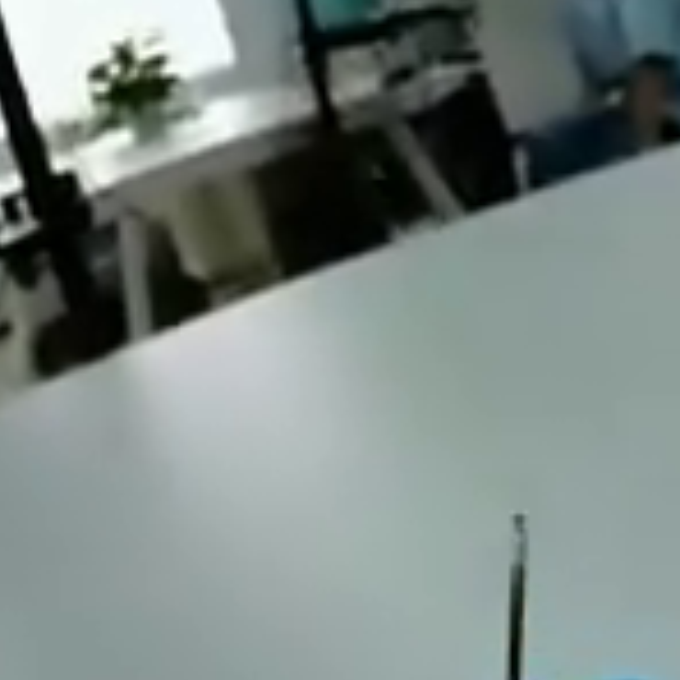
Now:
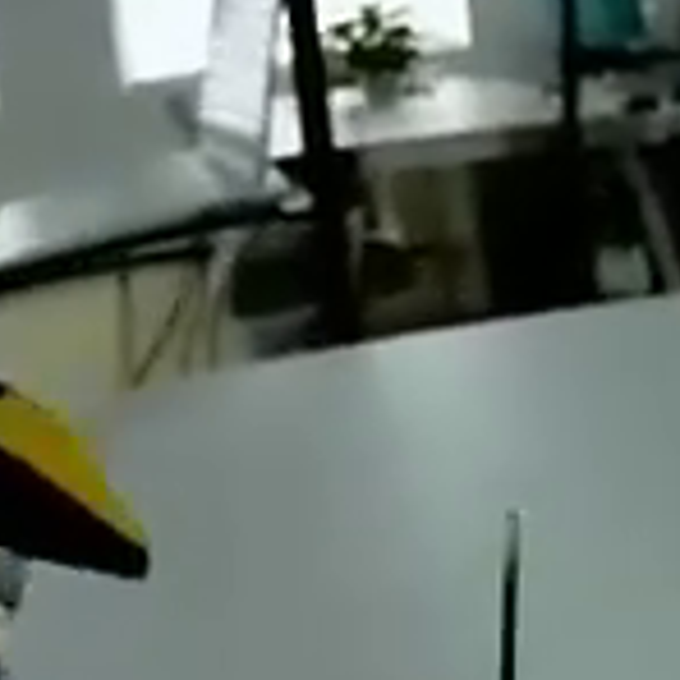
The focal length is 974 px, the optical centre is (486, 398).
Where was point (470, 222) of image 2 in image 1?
[261, 235]
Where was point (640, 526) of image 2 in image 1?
[376, 475]
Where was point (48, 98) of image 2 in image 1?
out of view
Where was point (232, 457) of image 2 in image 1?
out of view
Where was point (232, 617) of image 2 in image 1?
out of view
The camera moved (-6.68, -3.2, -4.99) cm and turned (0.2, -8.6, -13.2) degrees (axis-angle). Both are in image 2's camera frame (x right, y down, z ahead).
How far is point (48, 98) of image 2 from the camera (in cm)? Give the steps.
Same point in image 1: out of view, so can't triangulate
Estimated depth ≈ 384.0 cm
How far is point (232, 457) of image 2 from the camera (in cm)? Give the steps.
Same point in image 1: out of view, so can't triangulate
Estimated depth ≈ 57.7 cm
